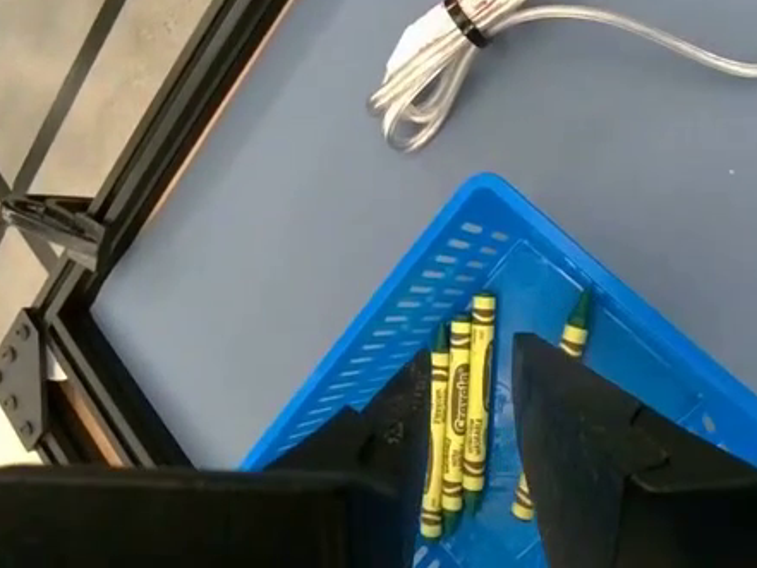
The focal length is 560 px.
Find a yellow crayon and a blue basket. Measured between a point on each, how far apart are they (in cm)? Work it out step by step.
Yellow crayon: pixel (474, 464), depth ~ 21.7 cm
Blue basket: pixel (493, 247), depth ~ 20.7 cm
Gap across the image ~ 8.4 cm
Depth gap = 21.7 - 20.7 = 1.0 cm
Total distance = sqrt(gap across the image**2 + depth gap**2) = sqrt(8.4**2 + 1.0**2) = 8.5 cm
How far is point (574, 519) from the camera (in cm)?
7.0
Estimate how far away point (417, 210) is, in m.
0.234
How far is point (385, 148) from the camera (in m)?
0.239
